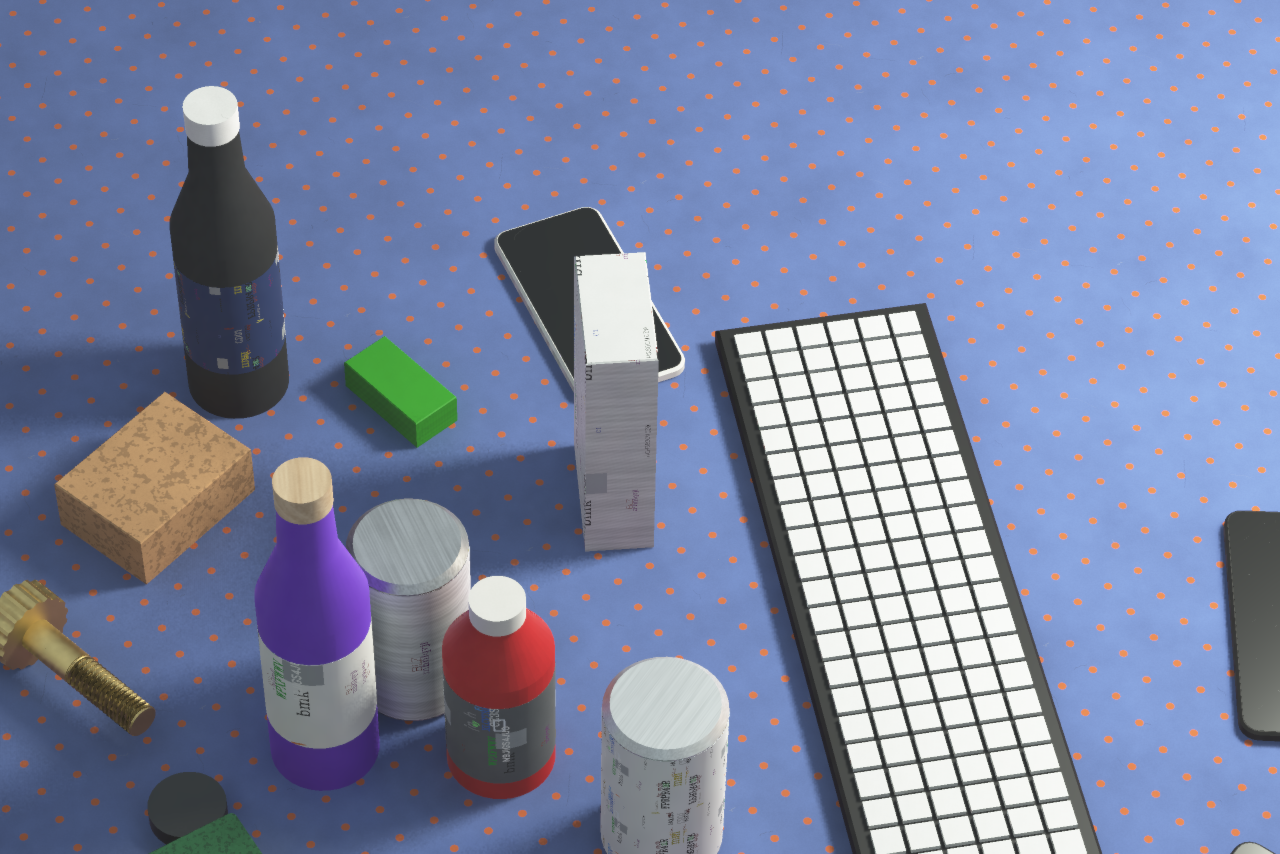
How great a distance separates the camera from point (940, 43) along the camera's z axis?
95.51 inches

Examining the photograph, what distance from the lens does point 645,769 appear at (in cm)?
192.4

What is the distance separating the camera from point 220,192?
82.12 inches

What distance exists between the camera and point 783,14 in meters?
2.442

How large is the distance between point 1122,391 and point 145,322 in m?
0.589

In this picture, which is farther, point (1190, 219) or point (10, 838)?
point (1190, 219)

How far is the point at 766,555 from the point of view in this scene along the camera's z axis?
2152mm

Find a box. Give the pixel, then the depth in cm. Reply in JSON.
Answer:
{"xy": [615, 400], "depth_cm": 205.1}

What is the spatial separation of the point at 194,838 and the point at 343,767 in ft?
0.307

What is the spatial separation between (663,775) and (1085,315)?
0.500m

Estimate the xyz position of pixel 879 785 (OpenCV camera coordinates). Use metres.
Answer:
(0.130, 0.194, 2.029)

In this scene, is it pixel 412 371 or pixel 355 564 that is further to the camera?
pixel 412 371

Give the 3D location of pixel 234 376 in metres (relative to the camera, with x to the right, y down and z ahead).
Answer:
(-0.237, -0.029, 2.184)

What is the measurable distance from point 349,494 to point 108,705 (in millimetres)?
213

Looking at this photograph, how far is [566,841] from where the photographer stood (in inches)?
79.67

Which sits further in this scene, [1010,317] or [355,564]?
[1010,317]

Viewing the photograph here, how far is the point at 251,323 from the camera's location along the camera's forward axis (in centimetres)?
215.4

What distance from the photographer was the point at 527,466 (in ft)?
7.193
